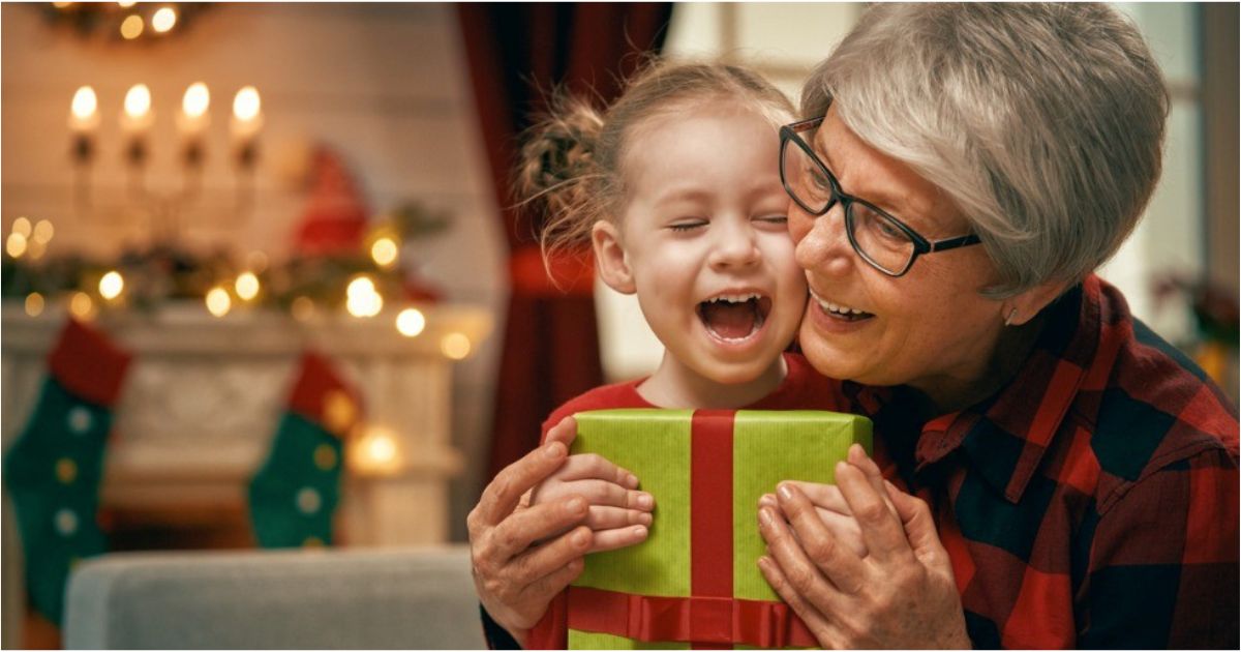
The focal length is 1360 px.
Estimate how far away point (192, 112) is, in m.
3.23
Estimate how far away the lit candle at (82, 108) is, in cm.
316.8
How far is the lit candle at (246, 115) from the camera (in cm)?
321.5
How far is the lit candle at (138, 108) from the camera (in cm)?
321.9
